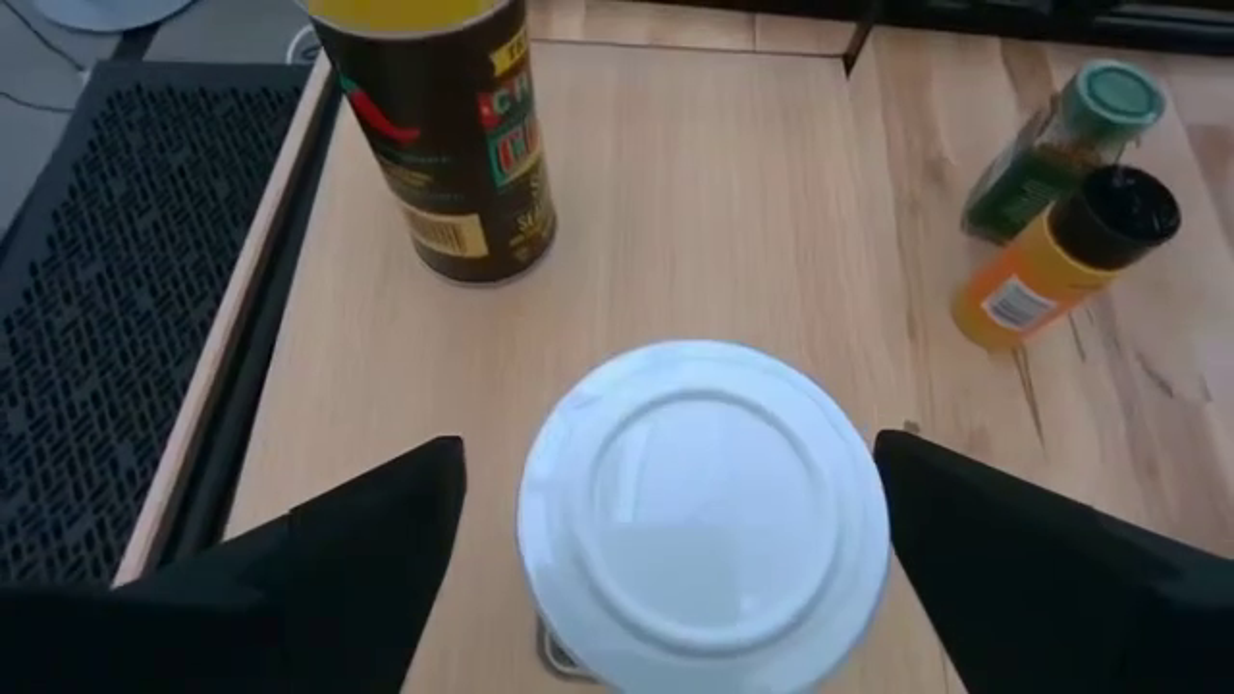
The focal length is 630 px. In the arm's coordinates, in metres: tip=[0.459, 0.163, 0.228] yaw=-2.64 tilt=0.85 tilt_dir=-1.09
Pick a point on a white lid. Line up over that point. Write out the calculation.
White lid: pixel (704, 511)
Spot straight below the gripper: (679, 462)
Error right in the image ≈ -0.002 m
Error up in the image ≈ -0.017 m
Image right, in the arm's axes = (cos(yaw), sin(yaw)) = (cos(-2.64), sin(-2.64)) = (-0.877, -0.481)
Image up, in the arm's axes = (-sin(yaw), cos(yaw)) = (0.481, -0.877)
Move = error right * image right + error up * image up = -0.002 * (-0.877, -0.481) + (-0.017) * (0.481, -0.877) = (-0.006, 0.016) m
Target = tip + move = (0.459, 0.163) + (-0.006, 0.016) = (0.453, 0.179) m
Length of the move = sqrt((-0.006)^2 + 0.016^2) = 0.017 m
Lined up before the move (within 0.02 m)? 0.017 < 0.02, so yes
